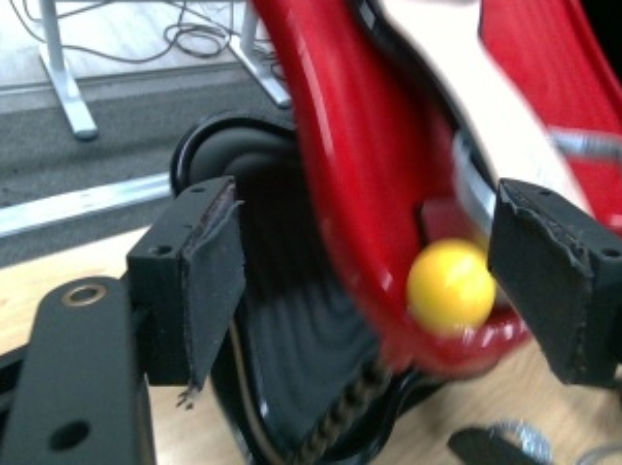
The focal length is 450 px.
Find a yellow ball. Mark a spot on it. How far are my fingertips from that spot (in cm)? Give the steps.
Where the fingertips would meet: at (358, 197), depth ≈ 10.8 cm
Yellow ball: at (449, 286), depth ≈ 15.3 cm
Ahead = object depth - fingertip depth = 15.3 - 10.8 = 4.5 cm
Right of the fingertips ≈ 3.3 cm
Down from the fingertips ≈ 2.8 cm
Total distance = √(ahead² + right² + down²) = √(4.5² + 3.3² + 2.8²) = 6.2 cm
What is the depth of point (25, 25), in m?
1.716
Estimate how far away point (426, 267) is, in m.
0.159
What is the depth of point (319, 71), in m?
0.187
